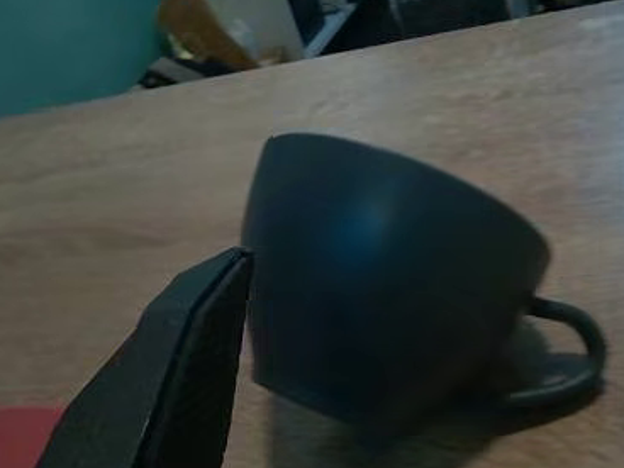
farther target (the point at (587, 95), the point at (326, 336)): the point at (587, 95)
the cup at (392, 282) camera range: 17.0 cm
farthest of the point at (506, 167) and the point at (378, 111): the point at (378, 111)
